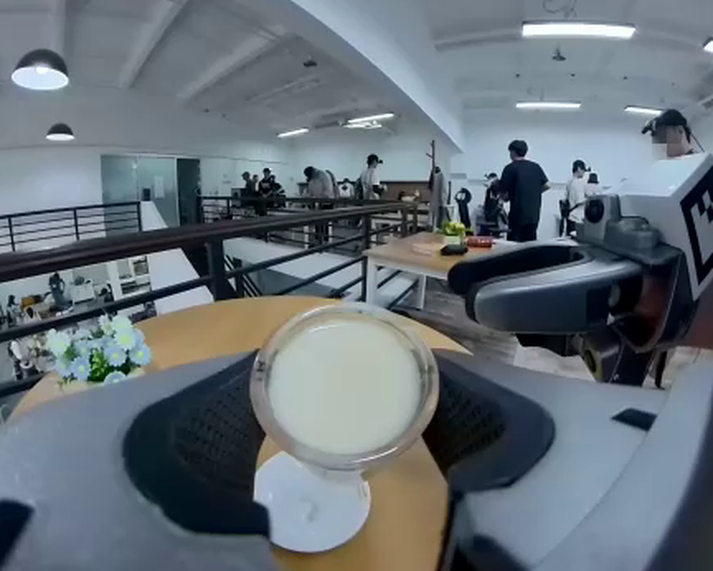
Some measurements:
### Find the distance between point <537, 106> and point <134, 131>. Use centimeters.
860.6 cm

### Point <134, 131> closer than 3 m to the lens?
no

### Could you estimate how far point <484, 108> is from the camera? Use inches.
179.6 in

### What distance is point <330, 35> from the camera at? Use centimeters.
106.5 cm

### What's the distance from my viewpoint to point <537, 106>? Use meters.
3.483 m

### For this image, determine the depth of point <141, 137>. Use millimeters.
3781 mm

